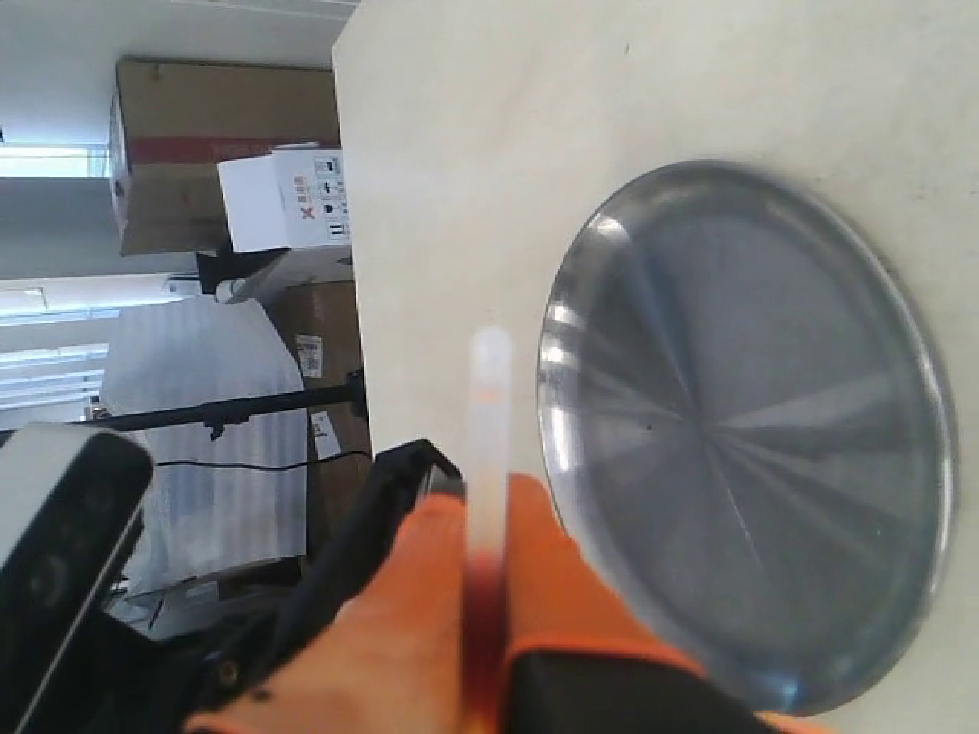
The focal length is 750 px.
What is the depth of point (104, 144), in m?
2.022
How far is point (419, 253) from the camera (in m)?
0.685
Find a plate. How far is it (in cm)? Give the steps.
Pixel: (750, 444)
Opposite edges: (581, 230), (920, 624)
Size in pixels = sqrt((920 - 581)^2 + (624 - 230)^2) = 520 px
Physical size ≈ 24.9 cm
Distance from the camera = focal length * physical size / size in pixels = 750 * 24.9 / 520 = 35.9 cm
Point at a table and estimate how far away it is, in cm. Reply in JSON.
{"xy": [459, 168], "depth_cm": 60.1}
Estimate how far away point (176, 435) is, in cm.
161.6
